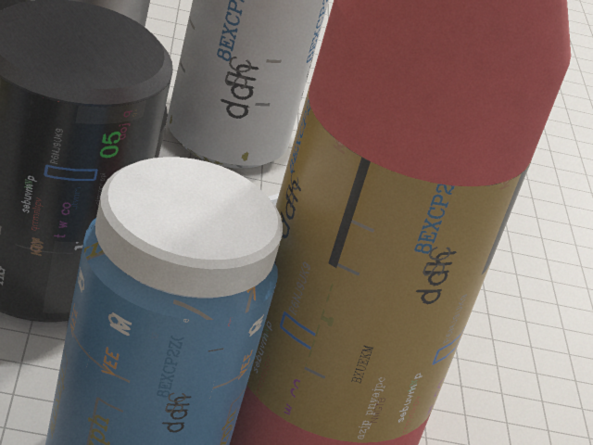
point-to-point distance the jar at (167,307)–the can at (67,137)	10.6 centimetres.
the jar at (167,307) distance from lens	42.6 centimetres.
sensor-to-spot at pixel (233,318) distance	43.3 centimetres.
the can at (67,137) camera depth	50.5 centimetres.
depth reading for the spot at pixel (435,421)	56.7 centimetres.
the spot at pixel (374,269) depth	44.4 centimetres.
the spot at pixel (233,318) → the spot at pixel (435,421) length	16.2 centimetres.
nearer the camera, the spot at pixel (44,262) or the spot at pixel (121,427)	The spot at pixel (121,427).
